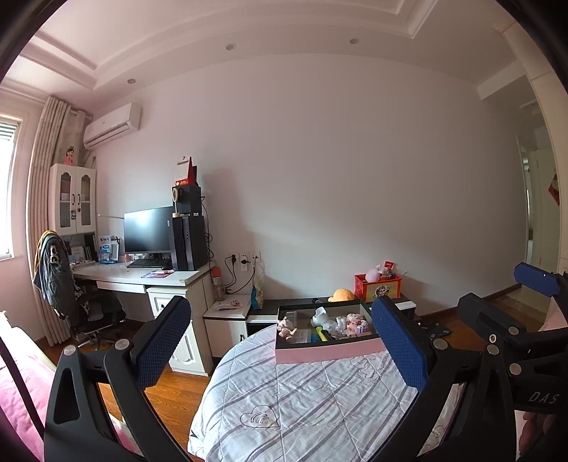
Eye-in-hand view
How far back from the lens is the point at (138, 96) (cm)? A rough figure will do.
I'd say 161 centimetres.
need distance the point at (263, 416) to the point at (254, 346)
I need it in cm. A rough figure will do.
Straight line: 25 centimetres.
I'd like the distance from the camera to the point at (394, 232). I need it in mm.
About 1570 millimetres.
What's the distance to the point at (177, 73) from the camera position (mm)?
The depth is 1538 millimetres.
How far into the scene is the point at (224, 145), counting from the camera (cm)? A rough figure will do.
That's 160 centimetres.
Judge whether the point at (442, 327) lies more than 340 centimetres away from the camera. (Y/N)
N.
